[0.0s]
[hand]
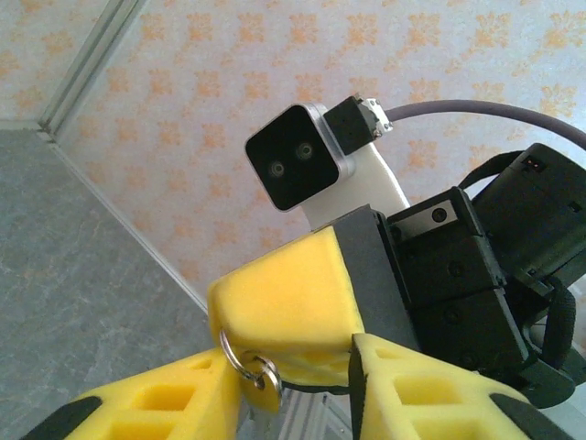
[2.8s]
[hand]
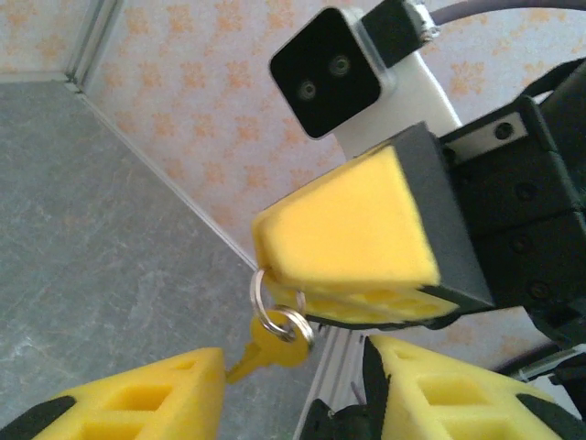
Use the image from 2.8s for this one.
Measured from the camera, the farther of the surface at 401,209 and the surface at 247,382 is the surface at 247,382.
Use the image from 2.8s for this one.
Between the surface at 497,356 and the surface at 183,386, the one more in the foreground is the surface at 183,386.
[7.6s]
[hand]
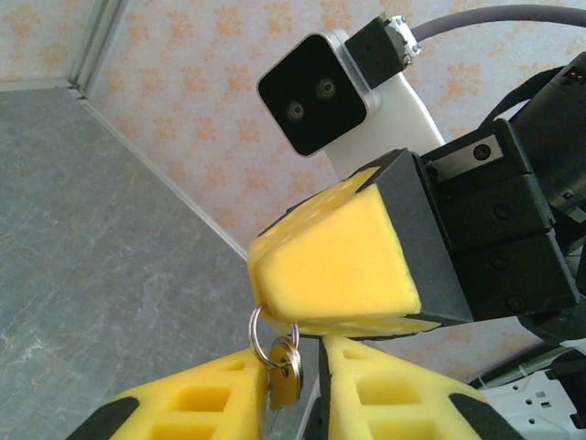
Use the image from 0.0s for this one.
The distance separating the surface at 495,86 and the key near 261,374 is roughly 0.608 m.
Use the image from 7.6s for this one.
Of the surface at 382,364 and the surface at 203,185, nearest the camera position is the surface at 382,364.
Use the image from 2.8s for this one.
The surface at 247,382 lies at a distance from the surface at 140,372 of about 0.491 m.
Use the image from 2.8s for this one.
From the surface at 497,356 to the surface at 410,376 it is 0.768 m.
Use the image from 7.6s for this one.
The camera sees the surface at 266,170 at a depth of 0.708 m.
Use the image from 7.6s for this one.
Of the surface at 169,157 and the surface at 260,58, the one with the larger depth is the surface at 169,157.
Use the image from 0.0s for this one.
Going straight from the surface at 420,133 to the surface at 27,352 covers 0.624 m.
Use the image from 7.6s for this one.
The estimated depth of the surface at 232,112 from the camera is 0.681 m.
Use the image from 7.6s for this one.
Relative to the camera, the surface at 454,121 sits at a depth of 0.567 m.
